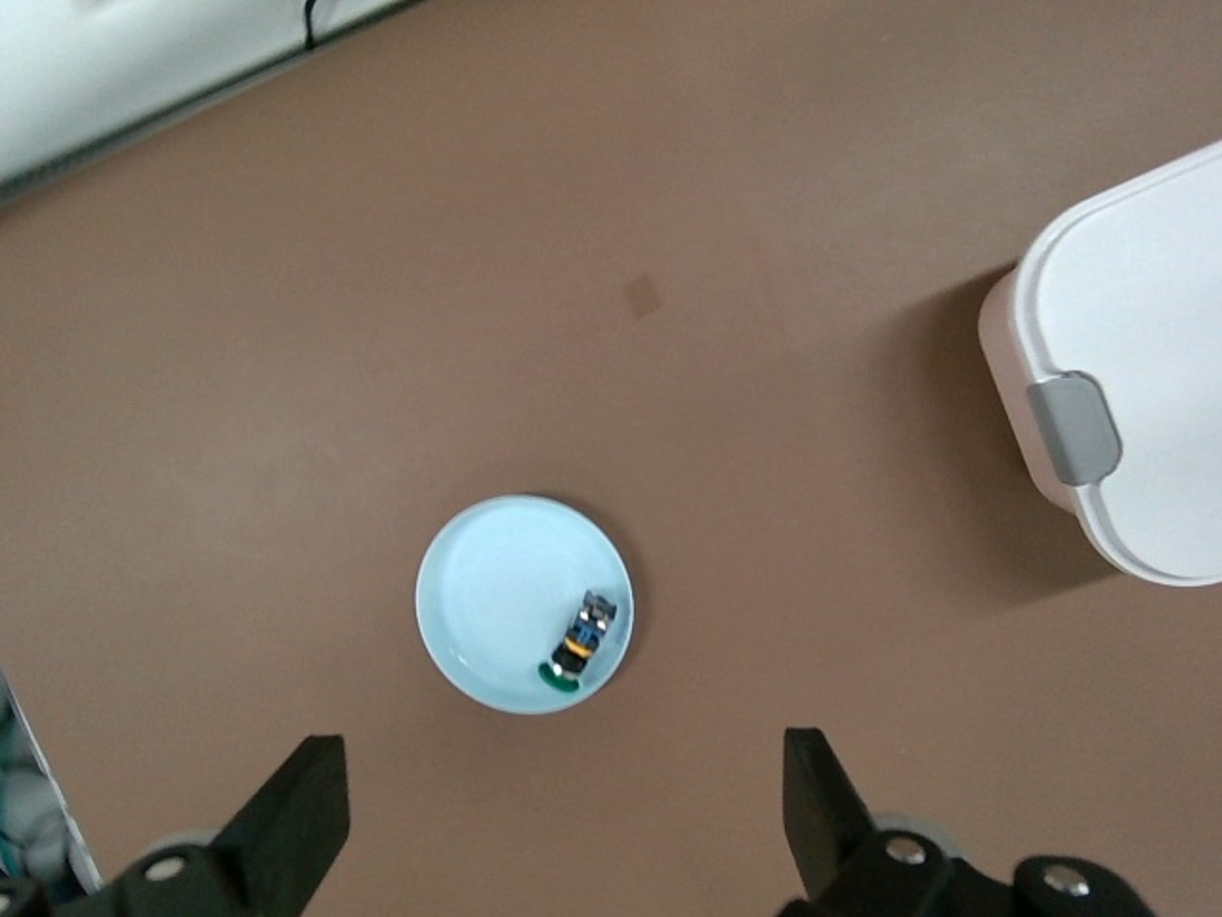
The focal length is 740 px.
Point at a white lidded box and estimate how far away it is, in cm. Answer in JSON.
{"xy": [1146, 365], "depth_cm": 41.9}
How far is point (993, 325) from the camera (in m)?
0.513
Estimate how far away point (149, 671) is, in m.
0.682
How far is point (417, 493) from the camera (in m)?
0.635
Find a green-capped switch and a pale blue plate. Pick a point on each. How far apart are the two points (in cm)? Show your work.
Green-capped switch: pixel (583, 640), depth ≈ 59.1 cm
Pale blue plate: pixel (480, 595), depth ≈ 63.6 cm
Difference in the image plane ≈ 9.5 cm
Depth difference = 63.6 - 59.1 = 4.5 cm
Total distance = sqrt(difference in the image plane^2 + depth difference^2) = sqrt(9.5^2 + 4.5^2) = 10.5 cm
